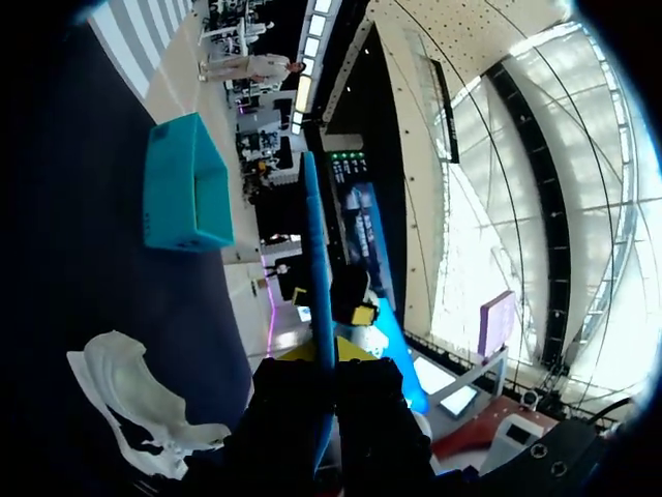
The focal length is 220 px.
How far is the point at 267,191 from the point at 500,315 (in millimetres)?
6949

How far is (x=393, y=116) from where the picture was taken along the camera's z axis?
534.4 cm

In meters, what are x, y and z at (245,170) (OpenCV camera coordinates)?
(-2.685, -2.692, 6.341)

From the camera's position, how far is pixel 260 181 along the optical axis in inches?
261.58

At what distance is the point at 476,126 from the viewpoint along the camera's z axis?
347.5cm

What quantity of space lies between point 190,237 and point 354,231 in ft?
21.84

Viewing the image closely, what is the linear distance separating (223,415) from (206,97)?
14.830 ft

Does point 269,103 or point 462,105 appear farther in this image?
point 269,103

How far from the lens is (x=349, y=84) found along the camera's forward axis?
216.79 inches

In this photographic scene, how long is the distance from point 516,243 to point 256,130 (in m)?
7.75

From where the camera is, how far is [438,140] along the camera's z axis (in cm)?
466.7

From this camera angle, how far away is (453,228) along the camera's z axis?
4.88 metres

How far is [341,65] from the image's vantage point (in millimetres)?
4752

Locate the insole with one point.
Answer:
[318, 250]

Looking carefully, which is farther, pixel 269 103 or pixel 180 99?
pixel 269 103

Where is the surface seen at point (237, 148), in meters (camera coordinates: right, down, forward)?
(-2.941, -3.381, 6.016)

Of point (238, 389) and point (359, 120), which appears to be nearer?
point (238, 389)

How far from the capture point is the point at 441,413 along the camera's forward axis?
7.035ft
